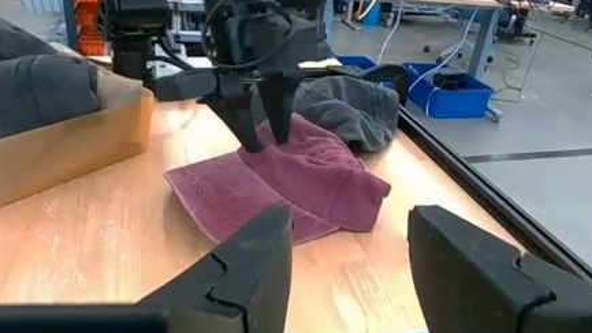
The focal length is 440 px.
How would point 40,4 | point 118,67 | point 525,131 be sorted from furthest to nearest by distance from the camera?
point 525,131 → point 40,4 → point 118,67

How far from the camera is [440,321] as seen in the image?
0.087 m

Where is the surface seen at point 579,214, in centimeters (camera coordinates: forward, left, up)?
(199.8, -129.9, -22.2)

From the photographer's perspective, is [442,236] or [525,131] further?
[525,131]

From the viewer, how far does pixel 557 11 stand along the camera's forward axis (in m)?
2.740

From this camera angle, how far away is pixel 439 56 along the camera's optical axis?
352.0 centimetres

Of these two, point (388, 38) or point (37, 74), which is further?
point (388, 38)

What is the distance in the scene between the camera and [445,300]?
0.278ft

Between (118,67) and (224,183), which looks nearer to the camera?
(224,183)

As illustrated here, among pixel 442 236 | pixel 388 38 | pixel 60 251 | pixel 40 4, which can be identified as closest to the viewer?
pixel 442 236

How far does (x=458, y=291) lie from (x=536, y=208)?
87.70 inches

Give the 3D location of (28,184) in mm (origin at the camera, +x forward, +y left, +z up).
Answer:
(408, 244, -16)

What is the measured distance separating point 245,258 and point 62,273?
0.323 metres

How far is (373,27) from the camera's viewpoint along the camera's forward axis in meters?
4.202

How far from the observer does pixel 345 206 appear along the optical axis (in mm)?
408

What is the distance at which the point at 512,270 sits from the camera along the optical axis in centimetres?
6.9

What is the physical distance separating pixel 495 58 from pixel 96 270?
442.0cm

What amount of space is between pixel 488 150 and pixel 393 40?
69.48 inches

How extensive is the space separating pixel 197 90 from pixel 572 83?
4177mm

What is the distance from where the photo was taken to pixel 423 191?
0.486m

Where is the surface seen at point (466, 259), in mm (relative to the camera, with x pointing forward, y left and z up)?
(75, -29, -16)

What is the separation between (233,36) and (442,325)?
1.100 ft

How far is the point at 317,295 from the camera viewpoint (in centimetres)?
34.7
